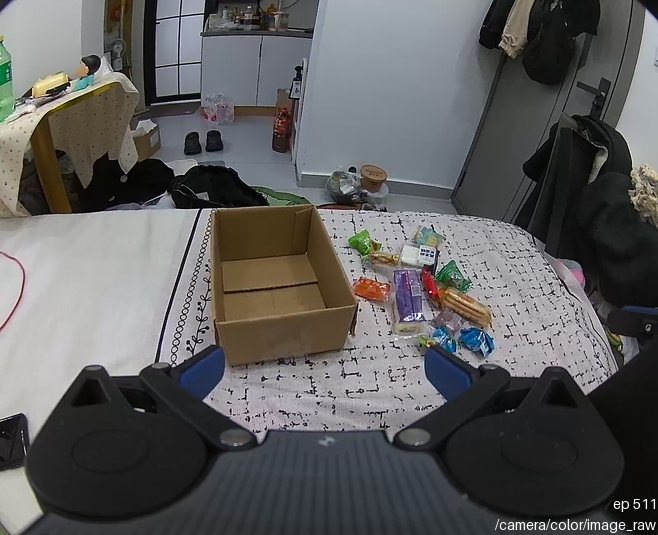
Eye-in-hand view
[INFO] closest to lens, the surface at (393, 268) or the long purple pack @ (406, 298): long purple pack @ (406, 298)
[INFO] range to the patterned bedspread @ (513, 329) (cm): 45.2
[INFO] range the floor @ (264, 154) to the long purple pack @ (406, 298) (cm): 162.1
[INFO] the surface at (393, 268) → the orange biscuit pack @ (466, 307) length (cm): 14.7
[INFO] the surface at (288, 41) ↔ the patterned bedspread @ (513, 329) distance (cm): 248.8
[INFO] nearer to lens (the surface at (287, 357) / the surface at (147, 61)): surface at (287, 357)
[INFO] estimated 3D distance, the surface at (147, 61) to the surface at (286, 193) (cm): 237.7
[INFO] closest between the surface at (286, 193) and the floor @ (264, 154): surface at (286, 193)
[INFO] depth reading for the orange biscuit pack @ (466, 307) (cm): 44.5
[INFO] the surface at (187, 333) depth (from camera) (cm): 37.7
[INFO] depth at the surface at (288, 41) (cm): 189.2
